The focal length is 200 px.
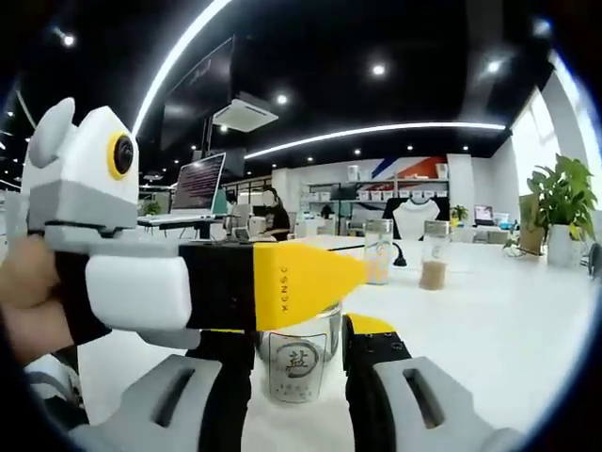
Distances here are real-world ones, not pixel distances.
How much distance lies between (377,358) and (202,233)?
84.1cm

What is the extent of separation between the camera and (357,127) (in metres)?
3.965

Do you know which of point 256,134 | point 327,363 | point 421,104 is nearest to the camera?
point 327,363

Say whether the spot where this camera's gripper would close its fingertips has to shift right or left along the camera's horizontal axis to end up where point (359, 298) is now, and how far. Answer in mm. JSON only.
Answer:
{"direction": "right", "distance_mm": 85}

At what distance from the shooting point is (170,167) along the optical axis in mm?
5179

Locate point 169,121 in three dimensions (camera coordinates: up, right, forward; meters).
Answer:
(0.537, -0.656, 0.751)

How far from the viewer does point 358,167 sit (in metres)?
5.379

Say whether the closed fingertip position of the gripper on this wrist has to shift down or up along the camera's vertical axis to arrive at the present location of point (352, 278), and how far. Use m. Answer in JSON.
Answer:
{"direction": "up", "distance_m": 0.036}

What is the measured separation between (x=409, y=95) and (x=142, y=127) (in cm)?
523.7

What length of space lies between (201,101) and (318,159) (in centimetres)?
518.9

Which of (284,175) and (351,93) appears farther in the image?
(284,175)

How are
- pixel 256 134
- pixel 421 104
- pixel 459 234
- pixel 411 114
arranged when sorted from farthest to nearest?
pixel 256 134 > pixel 411 114 > pixel 421 104 > pixel 459 234

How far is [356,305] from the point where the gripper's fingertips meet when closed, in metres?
0.166

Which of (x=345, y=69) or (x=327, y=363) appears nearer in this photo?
(x=327, y=363)

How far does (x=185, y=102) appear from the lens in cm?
65.8

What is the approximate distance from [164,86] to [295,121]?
9.055 feet

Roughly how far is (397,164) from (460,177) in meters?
1.806

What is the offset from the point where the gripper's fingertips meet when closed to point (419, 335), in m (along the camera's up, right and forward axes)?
(-0.066, 0.122, 0.038)

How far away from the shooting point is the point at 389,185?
15.542 feet

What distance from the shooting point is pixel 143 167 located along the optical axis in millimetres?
4780

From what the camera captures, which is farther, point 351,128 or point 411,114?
point 351,128

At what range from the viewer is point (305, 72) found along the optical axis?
2.273 m

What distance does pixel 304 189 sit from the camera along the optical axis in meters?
5.657

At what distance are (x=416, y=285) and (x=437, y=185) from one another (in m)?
4.942

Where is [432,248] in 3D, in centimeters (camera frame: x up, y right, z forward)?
(-3.8, 23.4, 28.9)

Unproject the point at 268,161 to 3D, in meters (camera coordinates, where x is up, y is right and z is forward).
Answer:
(1.928, -0.890, 5.656)

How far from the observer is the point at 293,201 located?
18.930ft
